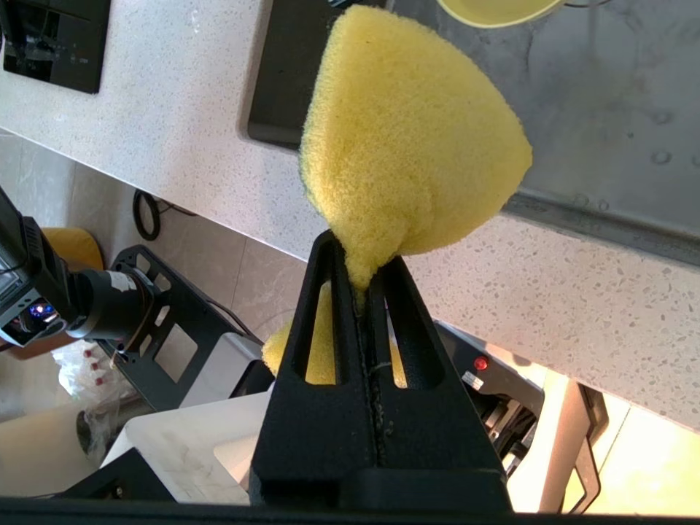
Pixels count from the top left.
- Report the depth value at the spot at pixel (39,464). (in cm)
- The depth is 167.8 centimetres.
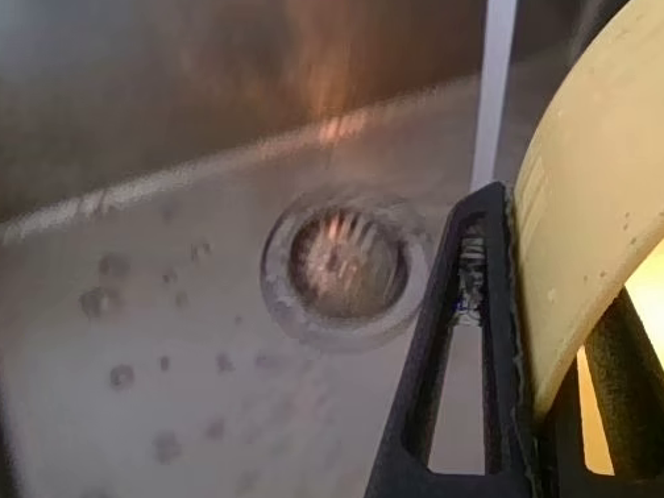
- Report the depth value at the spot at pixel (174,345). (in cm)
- The depth is 58.8 centimetres.
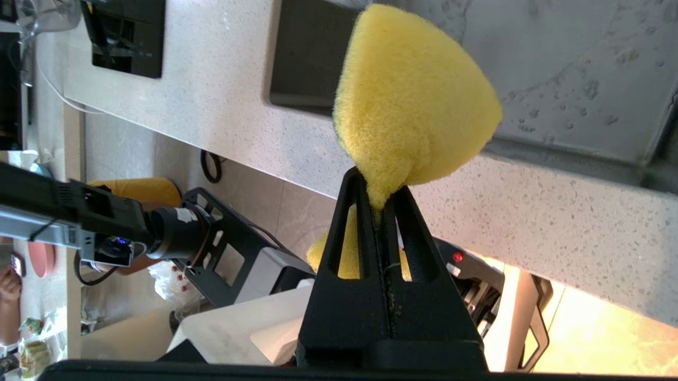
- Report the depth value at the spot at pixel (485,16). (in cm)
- The depth is 53.0 centimetres.
